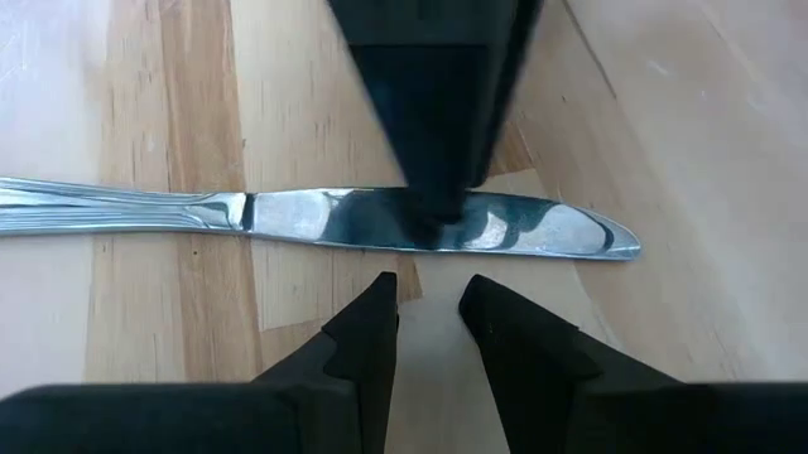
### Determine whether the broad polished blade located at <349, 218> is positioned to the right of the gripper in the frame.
No.

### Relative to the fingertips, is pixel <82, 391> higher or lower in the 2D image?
Lower.

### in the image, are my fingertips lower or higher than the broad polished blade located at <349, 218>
Lower.

